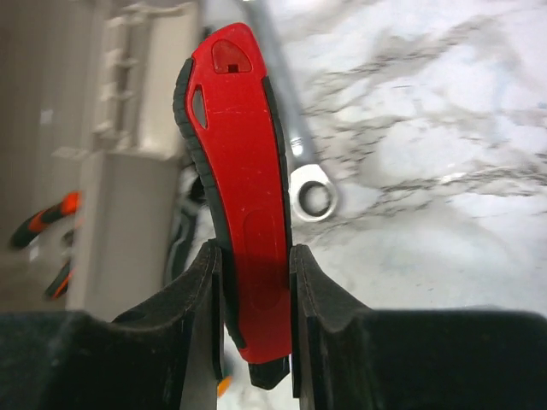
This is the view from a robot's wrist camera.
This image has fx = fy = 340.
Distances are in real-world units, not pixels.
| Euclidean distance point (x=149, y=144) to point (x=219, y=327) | 144 mm |
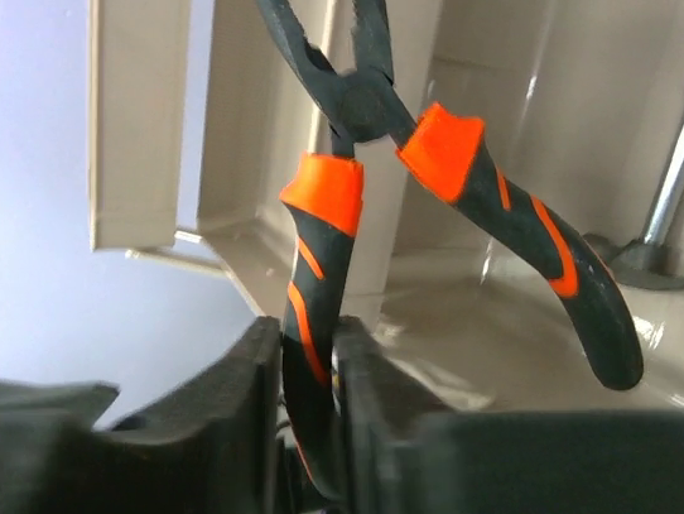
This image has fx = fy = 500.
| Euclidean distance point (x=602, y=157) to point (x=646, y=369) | 107 mm |
